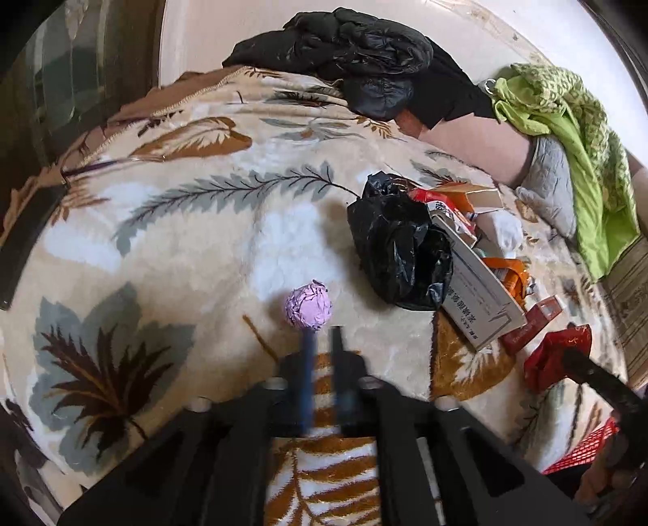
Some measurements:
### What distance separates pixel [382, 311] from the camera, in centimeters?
Estimated at 17.4 cm.

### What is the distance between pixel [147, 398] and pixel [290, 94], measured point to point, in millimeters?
536 mm

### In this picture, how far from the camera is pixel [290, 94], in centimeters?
I'd say 41.7 cm.

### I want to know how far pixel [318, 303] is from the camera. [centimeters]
The depth is 13.3 cm.

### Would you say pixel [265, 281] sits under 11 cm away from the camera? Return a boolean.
false

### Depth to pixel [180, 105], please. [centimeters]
The camera is 31.4 cm from pixel [180, 105].

